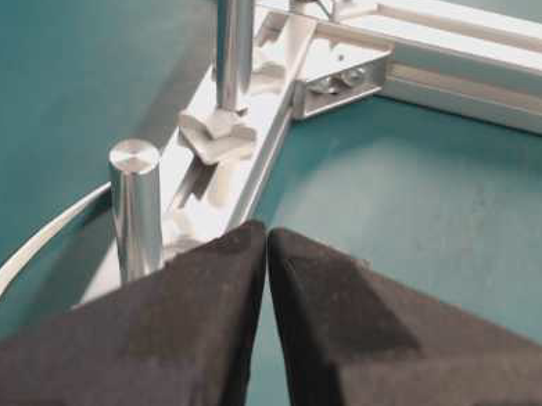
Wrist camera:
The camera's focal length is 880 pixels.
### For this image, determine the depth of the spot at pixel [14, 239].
28.6 centimetres.

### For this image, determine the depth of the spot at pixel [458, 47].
32.8 centimetres.

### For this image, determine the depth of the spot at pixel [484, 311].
28.2 centimetres.

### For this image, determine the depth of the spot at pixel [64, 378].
9.0 centimetres.

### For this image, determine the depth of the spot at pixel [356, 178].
31.8 centimetres.

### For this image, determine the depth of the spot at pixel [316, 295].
11.5 centimetres.

